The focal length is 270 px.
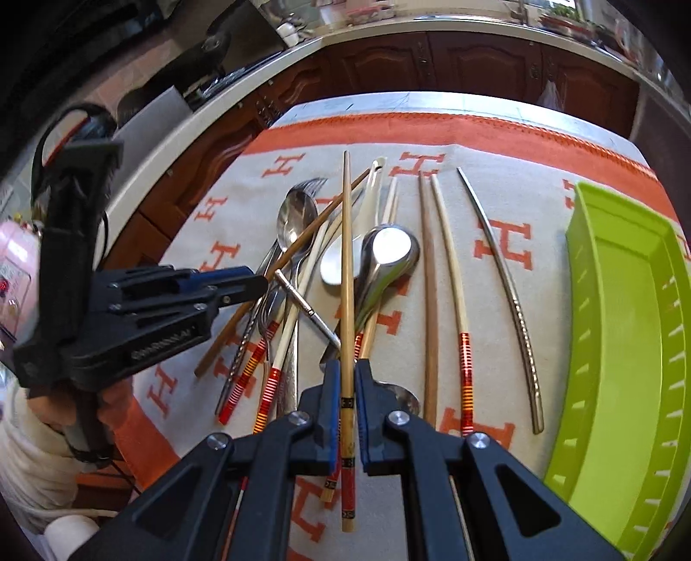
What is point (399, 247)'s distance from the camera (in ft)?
0.574

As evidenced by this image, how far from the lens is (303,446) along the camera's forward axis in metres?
0.071

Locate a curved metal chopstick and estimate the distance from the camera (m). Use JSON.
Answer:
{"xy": [510, 294], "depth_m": 0.150}

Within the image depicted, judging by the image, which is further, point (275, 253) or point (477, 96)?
point (477, 96)

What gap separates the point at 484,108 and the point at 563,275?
28.2 cm

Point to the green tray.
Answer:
(639, 328)

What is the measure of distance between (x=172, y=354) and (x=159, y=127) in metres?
0.521

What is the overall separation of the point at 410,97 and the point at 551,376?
1.376ft

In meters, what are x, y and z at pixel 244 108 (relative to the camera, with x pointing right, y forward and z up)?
(-0.236, 0.463, 0.436)

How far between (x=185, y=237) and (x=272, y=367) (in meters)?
0.255

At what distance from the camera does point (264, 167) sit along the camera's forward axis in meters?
0.319

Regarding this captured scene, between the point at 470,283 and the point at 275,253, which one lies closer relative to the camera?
the point at 470,283

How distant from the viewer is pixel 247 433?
0.529ft

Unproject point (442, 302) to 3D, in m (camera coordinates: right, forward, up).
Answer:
(0.063, 0.165, -0.003)

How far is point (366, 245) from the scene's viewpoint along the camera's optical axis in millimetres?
176

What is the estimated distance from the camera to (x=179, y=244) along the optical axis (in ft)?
0.993

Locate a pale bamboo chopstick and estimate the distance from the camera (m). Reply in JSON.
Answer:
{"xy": [347, 259], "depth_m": 0.144}

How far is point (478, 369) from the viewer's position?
0.139 m

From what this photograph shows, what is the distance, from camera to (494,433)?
11.9cm

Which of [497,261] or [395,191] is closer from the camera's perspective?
[497,261]
